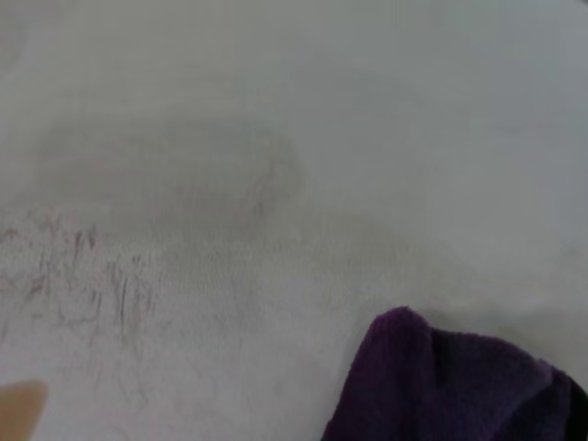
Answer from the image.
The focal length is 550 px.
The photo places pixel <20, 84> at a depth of 23.1 cm.
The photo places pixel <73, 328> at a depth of 19.2 cm.
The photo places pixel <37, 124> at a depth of 22.3 cm.
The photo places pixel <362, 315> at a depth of 20.3 cm.
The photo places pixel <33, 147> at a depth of 21.8 cm.
